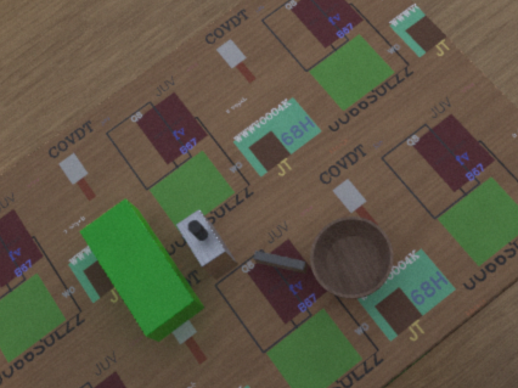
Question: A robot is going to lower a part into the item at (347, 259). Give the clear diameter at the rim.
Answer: ~9.1cm

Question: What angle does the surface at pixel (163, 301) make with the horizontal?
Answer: ~0 deg

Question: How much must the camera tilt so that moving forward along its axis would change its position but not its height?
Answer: ~70 deg

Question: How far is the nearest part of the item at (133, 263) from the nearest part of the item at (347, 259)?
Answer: ~14.2cm

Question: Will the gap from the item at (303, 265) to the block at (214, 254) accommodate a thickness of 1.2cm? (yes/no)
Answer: Yes

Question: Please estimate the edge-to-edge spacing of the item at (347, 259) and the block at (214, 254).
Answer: ~9.5cm

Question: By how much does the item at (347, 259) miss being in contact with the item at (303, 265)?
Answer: ~0.9cm

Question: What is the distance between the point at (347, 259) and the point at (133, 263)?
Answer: ~26.0cm

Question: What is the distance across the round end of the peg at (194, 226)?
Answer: ~1.5cm

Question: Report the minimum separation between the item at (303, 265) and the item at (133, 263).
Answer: ~8.4cm

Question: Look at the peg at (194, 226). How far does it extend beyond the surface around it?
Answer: ~3.6cm

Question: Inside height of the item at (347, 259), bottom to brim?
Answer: ~3.5cm

